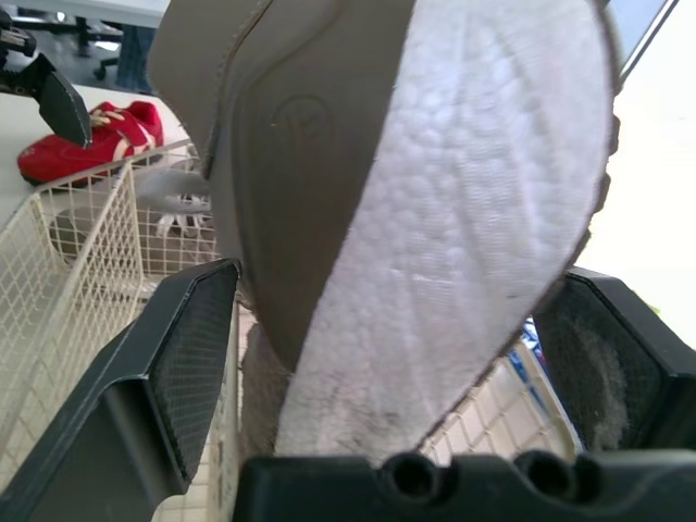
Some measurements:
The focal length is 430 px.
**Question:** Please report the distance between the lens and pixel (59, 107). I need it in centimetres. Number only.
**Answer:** 25.4

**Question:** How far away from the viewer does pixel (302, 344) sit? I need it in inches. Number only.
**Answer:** 3.2

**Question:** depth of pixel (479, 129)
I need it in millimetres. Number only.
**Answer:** 62

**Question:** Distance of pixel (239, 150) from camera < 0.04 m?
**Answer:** No

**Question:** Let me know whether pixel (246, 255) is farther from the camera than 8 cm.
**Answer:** Yes

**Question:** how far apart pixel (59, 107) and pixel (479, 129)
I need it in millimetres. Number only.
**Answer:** 281

